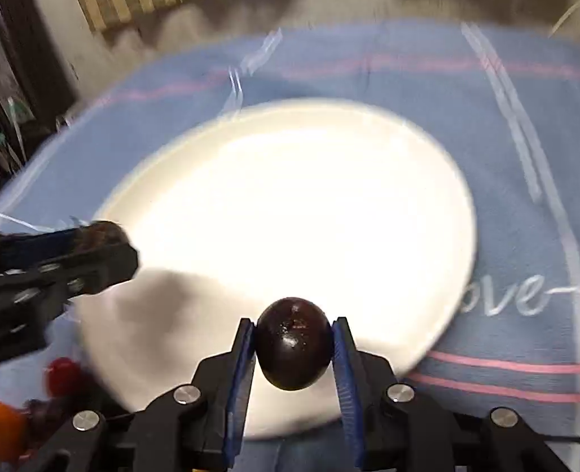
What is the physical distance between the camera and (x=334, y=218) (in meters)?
0.220

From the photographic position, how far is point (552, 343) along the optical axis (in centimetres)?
12.0

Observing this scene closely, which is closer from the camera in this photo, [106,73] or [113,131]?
[113,131]

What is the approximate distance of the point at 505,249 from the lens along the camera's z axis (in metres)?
0.160

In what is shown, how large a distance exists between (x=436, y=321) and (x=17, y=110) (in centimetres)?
186.4

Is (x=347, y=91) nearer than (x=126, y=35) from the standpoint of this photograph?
Yes

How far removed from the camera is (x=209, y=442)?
0.063 metres

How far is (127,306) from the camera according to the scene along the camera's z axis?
0.683 ft

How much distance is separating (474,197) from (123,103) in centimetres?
53.5

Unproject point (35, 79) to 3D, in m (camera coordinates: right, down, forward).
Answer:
(-1.130, -0.696, 1.110)

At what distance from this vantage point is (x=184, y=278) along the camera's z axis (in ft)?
0.720

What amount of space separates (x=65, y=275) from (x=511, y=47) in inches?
19.13

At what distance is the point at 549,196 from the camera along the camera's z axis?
17.8cm

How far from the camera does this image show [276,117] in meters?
0.283

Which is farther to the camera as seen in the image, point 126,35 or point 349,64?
point 126,35

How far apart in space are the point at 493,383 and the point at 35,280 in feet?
0.628

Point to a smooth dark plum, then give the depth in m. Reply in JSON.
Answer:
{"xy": [294, 344], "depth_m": 0.109}

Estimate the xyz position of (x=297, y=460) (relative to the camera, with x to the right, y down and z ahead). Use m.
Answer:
(0.003, 0.101, 0.132)
